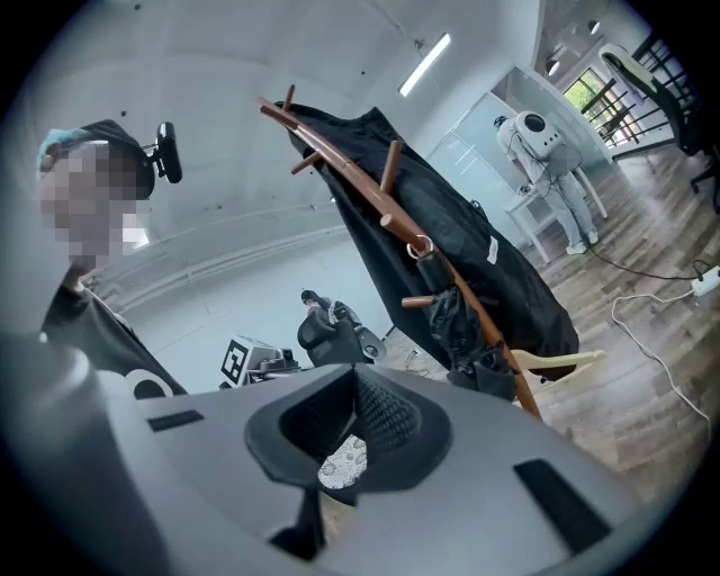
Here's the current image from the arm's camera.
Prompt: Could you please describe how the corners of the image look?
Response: Dark, with rounded fisheye vignetting.

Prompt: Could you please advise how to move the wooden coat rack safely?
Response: Hold the main pole and keep it steady.

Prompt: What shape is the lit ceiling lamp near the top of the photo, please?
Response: A long, thin bar.

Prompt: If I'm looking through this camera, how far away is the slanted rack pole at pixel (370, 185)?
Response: 0.28 meters

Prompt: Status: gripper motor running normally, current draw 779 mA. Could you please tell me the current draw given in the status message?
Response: The reported current draw is 779 mA.

